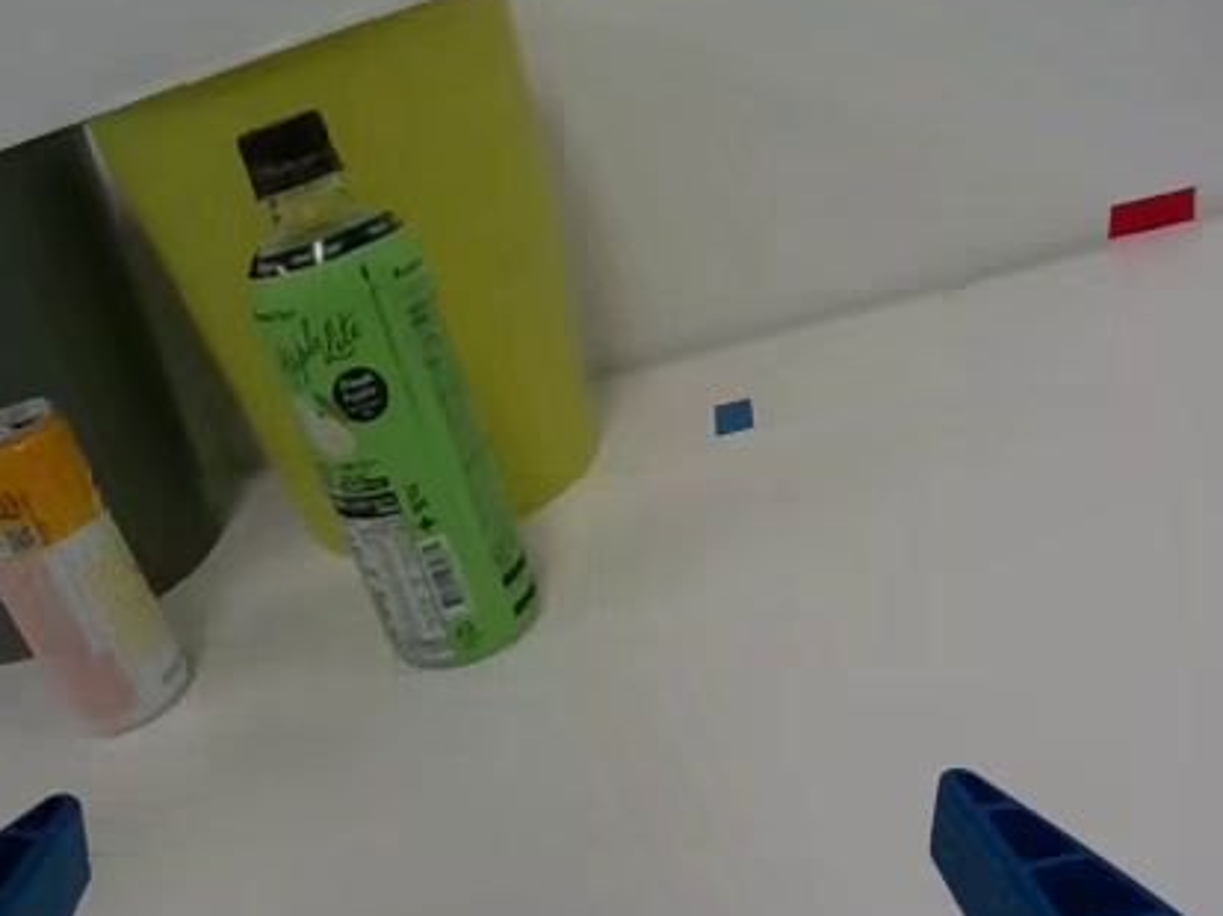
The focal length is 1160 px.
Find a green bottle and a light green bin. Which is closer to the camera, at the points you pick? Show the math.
Green bottle: pixel (385, 421), depth ≈ 40.3 cm
Light green bin: pixel (465, 140), depth ≈ 48.0 cm
Compare the depths: 40.3 < 48.0
Closer: green bottle
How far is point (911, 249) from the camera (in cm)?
64.6
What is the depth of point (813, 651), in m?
0.387
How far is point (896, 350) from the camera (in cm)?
59.0
